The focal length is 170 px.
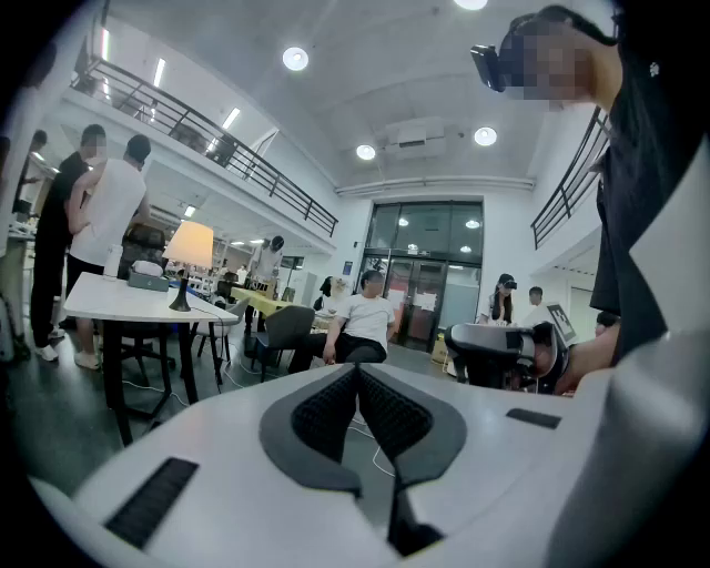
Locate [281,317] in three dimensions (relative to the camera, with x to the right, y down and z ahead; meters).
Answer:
(-0.563, 0.260, 1.213)

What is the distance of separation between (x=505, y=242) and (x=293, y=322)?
476.8cm

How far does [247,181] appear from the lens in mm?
2997

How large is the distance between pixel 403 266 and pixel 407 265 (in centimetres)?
12.8

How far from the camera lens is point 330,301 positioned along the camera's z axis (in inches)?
194.16

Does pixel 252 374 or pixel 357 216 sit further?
pixel 357 216

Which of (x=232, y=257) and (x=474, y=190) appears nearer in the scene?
(x=474, y=190)

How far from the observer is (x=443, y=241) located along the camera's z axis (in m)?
4.243

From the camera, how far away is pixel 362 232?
5.068 metres

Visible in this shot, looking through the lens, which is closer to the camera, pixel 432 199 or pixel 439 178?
pixel 439 178

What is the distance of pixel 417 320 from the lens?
163.54 inches

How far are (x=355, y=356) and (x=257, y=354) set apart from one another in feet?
3.781

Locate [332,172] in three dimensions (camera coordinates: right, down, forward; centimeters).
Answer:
(-72.2, -361.0, 481.5)

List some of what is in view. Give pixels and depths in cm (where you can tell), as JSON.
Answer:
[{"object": "table lamp", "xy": [188, 250]}, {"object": "white shirt", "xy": [363, 325], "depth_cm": 145.2}, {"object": "white table", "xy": [129, 304]}]

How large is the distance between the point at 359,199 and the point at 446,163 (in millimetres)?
2905

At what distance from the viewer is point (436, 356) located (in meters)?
3.153

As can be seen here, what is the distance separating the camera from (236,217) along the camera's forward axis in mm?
3570

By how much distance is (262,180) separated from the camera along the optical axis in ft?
10.625
